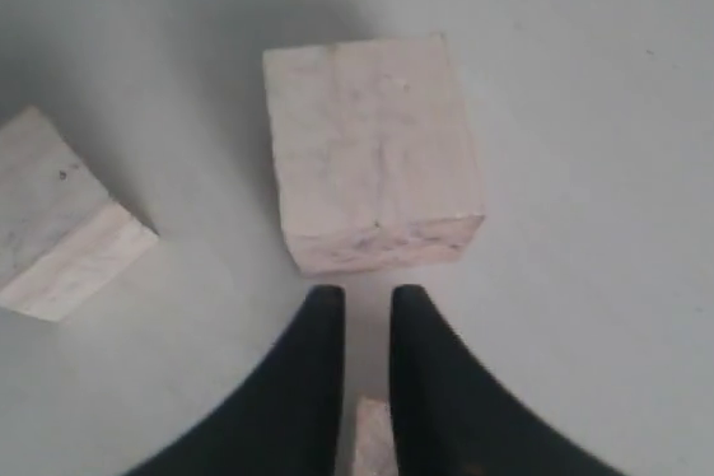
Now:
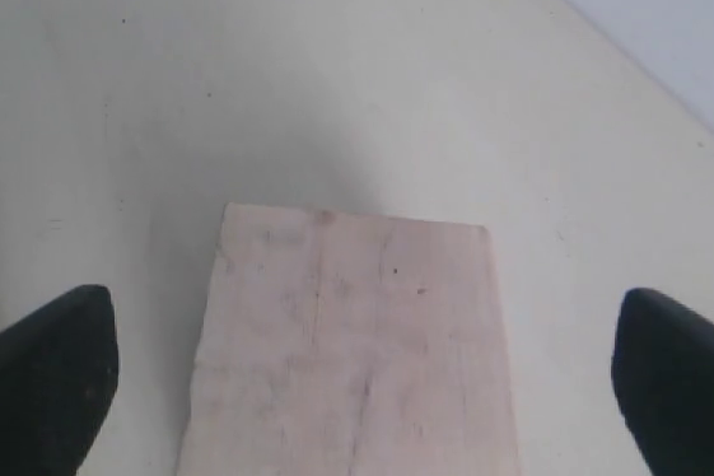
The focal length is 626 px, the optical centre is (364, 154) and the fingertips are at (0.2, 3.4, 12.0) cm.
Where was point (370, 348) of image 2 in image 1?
[378, 128]
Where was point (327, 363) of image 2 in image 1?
[354, 141]
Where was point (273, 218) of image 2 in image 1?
[297, 57]
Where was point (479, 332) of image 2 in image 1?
[447, 107]
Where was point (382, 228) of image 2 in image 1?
[373, 49]
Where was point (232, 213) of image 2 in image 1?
[268, 58]
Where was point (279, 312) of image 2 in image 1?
[316, 116]
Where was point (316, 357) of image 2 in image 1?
[346, 139]
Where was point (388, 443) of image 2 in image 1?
[400, 180]
